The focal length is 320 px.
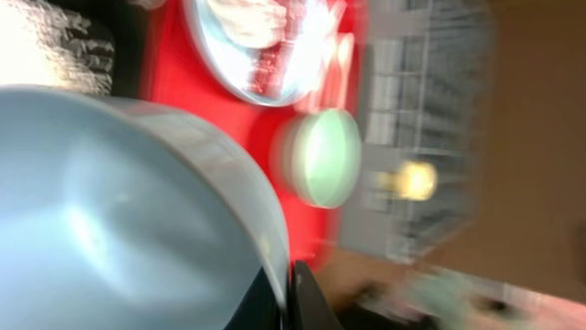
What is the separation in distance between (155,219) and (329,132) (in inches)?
12.22

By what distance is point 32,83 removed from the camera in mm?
187

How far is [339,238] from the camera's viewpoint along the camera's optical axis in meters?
0.507

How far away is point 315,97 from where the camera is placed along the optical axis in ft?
1.332

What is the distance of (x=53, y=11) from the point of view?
0.628ft

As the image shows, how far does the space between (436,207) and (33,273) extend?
626 millimetres

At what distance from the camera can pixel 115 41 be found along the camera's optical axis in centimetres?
21.9

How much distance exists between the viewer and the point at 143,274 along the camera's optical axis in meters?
0.143

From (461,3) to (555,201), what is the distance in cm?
50.1

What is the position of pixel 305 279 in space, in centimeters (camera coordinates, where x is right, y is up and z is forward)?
(0.3, -2.8, 7.8)

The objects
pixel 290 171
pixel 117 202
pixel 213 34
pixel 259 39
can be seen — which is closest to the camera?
pixel 117 202

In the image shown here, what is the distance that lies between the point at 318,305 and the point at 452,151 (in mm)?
682

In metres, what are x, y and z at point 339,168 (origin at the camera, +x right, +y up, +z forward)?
(0.062, -0.004, 0.430)

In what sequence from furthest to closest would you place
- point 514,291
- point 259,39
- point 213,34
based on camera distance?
point 514,291
point 259,39
point 213,34

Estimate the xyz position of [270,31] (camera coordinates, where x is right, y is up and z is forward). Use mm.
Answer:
(-24, 139, 334)

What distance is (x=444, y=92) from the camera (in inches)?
23.27

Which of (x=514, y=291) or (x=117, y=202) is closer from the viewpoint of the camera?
(x=117, y=202)

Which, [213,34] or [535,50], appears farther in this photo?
[535,50]

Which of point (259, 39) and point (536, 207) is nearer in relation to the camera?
point (259, 39)

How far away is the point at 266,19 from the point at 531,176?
2.496 feet

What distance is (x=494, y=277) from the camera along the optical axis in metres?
0.813

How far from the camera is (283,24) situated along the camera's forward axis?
0.347 metres

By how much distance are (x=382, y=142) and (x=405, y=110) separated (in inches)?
2.12
